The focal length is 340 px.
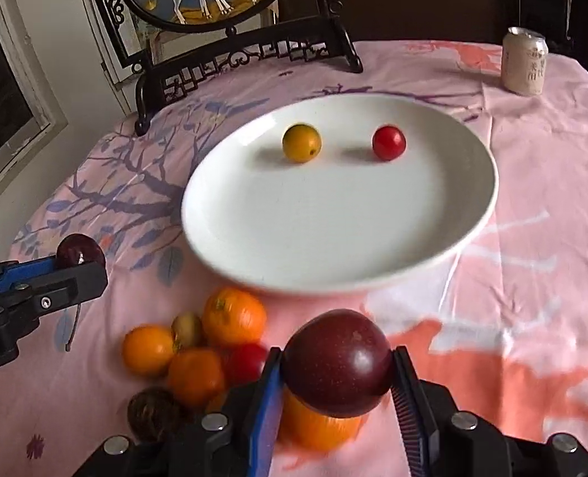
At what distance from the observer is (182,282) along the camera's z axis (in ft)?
0.876

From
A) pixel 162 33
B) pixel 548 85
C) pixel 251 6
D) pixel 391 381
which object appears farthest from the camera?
pixel 162 33

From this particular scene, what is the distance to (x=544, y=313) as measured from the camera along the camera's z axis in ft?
0.552

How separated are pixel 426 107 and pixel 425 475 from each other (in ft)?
1.067

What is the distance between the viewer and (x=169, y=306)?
9.97 inches

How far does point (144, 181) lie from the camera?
0.407 meters

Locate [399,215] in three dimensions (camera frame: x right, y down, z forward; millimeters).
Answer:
(79, -18, 251)

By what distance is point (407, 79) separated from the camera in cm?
43.9

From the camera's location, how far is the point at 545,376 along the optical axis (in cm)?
14.2

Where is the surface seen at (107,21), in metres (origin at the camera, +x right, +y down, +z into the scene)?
(-0.338, -0.382, 0.446)

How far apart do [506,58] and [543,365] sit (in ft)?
1.340

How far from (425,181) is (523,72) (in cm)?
26.8

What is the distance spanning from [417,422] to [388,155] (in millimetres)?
255

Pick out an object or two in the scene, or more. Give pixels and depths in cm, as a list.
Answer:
- round maroon plum (338, 361): 10.1 cm

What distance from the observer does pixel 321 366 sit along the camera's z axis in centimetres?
10.2

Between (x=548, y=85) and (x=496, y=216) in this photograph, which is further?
(x=548, y=85)

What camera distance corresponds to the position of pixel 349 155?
12.46 inches

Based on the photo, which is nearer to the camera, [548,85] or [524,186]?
[524,186]
